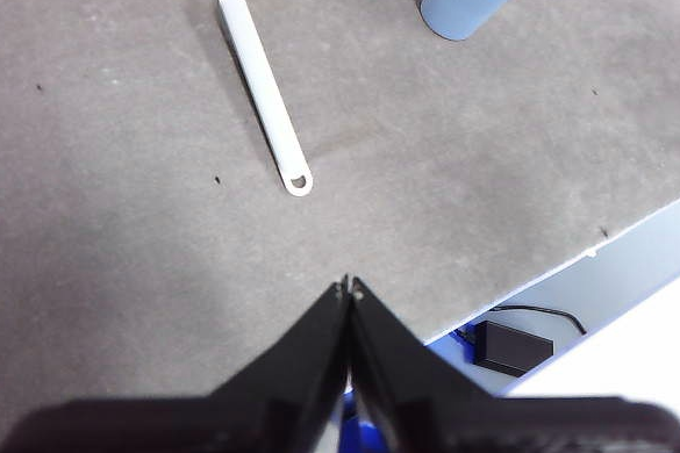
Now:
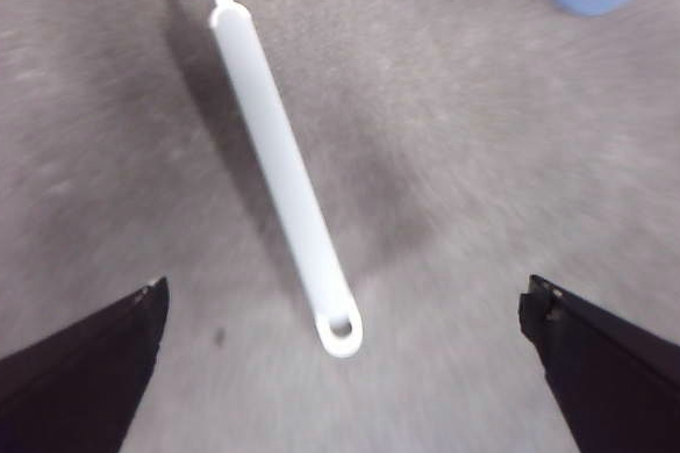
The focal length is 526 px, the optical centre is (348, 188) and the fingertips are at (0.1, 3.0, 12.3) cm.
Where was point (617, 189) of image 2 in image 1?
[473, 133]
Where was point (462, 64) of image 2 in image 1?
[373, 54]
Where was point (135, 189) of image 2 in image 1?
[163, 90]
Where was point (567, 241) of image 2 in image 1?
[441, 156]
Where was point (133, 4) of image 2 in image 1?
out of view
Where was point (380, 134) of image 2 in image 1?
[323, 83]
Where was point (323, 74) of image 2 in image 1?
[286, 46]
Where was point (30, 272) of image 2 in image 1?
[94, 124]
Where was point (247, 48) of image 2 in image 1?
[242, 12]
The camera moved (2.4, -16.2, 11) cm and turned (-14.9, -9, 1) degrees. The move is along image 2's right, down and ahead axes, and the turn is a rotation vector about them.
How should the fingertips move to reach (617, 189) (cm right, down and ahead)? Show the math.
Match in image 1: (473, 133)
Lens distortion: small
Corrected for the turn = (473, 133) rotated by (14.9, 9, -1) degrees = (574, -23)
Shift in y = -23 - 189 = -212 px
Pixels from centre = -23 - 188 = -211 px
Depth = (focal length * move down - pixels from centre * move ahead) / shift = (526 * (-16.2) - (-211) * 11) / (-212) = (-8521.2 - (-2321)) / (-212) = -6200.2 / (-212) = 29.2 cm
Right of the camera = (x - centre x) * depth / focal length = (617 - 348) * 29.2 / 526 = 14.9 cm
Down from the camera = (y - centre y) * depth / focal length = (189 - 188) * 29.2 / 526 = 0.1 cm
Offset = (right, down, depth) - fingertips = (14.9, 0.1, 29.2) - (0.1, 3.0, 12.3) = (14.8, -2.9, 16.9) cm
Between the fingers? no
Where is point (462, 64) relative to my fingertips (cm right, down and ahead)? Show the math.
Match in image 1: (373, 54)
Lens distortion: small
Corrected for the turn = (373, 54) rotated by (14.9, 9, -1) degrees = (461, -112)
Shift in y = -112 - 64 = -176 px
Pixels from centre = -112 - 188 = -300 px
Depth = (focal length * move down - pixels from centre * move ahead) / shift = (526 * (-16.2) - (-300) * 11) / (-176) = (-8521.2 - (-3300)) / (-176) = -5221.2 / (-176) = 29.7 cm
Right of the camera = (x - centre x) * depth / focal length = (462 - 348) * 29.7 / 526 = 6.4 cm
Down from the camera = (y - centre y) * depth / focal length = (64 - 188) * 29.7 / 526 = -7.0 cm
Offset = (right, down, depth) - fingertips = (6.4, -7.0, 29.7) - (0.1, 3.0, 12.3) = (6.3, -10.0, 17.4) cm
Between the fingers? no
